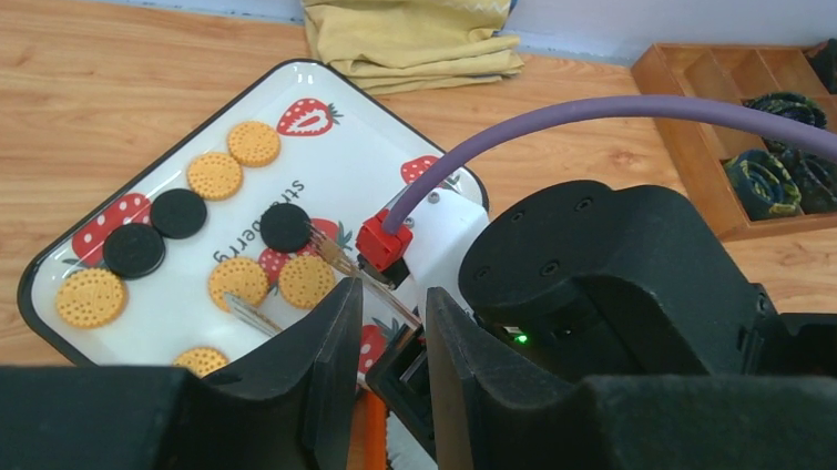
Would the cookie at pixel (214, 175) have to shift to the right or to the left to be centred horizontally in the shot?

right

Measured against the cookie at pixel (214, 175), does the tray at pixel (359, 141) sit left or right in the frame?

right

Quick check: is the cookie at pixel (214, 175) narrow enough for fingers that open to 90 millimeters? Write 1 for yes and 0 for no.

1

